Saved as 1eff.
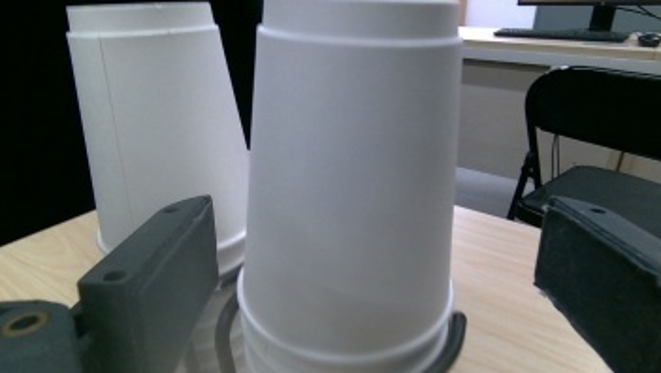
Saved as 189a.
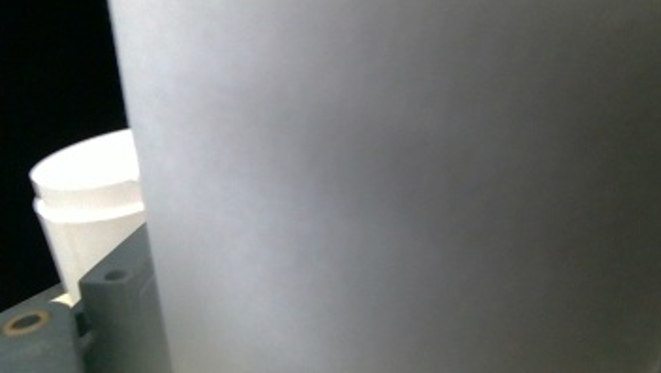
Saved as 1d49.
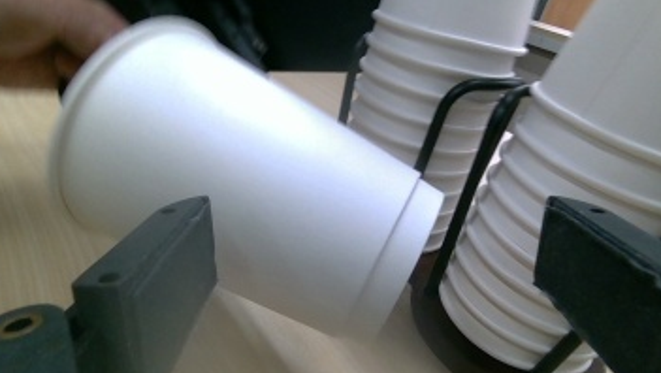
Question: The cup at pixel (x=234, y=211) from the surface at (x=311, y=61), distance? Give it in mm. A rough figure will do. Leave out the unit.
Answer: 142

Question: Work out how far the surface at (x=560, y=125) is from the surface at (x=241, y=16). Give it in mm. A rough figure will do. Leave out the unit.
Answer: 153

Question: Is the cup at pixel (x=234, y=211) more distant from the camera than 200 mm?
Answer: Nope.

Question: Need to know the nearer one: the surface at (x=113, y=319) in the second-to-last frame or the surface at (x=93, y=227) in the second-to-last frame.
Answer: surface at (x=113, y=319) in the second-to-last frame

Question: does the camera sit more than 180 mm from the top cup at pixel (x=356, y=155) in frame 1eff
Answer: Nope.

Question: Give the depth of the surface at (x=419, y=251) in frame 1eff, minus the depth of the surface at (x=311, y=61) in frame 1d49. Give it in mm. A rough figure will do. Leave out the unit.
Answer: -112

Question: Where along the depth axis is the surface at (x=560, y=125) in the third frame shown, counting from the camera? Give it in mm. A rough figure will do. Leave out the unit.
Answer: 160

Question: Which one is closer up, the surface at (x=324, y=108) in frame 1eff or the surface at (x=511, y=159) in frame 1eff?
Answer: surface at (x=324, y=108) in frame 1eff

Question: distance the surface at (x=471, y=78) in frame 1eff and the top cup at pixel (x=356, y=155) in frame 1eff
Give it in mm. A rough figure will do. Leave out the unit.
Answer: 1512

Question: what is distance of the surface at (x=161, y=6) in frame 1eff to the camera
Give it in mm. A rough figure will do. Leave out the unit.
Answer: 167

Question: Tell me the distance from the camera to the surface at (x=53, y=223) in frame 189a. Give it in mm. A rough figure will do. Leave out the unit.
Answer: 132

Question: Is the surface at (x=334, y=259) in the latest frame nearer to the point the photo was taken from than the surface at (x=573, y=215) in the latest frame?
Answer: Nope.

